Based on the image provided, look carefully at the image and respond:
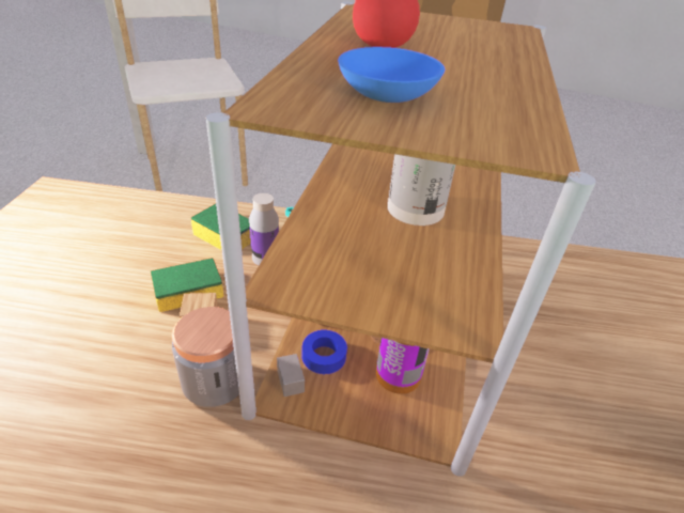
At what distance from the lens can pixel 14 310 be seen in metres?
0.667

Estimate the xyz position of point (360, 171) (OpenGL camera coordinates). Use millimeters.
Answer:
(25, 114, -652)

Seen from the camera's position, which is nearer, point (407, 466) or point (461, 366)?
point (407, 466)

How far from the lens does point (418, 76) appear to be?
0.398 metres

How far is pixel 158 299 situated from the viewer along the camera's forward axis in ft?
2.180

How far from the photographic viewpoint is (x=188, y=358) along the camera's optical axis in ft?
1.692

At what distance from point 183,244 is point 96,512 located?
425mm

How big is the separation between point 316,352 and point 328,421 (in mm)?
102

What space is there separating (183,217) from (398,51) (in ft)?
1.863

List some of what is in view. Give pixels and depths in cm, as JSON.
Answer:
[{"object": "bowl", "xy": [390, 70], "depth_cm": 40.8}, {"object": "block", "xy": [291, 375], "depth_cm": 57.4}, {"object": "bottle", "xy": [263, 226], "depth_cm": 72.0}]

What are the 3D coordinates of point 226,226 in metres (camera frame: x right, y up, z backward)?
(-0.092, 0.024, -0.386)

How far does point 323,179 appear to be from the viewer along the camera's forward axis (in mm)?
630

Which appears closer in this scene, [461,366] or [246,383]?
[246,383]

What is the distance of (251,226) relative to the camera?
0.730 m

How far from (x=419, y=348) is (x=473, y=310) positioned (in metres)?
0.106

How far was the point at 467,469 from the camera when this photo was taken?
0.529 m

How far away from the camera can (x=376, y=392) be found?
59.2cm

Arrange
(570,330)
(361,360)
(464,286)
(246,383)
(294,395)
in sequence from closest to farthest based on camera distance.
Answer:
(464,286) → (246,383) → (294,395) → (361,360) → (570,330)
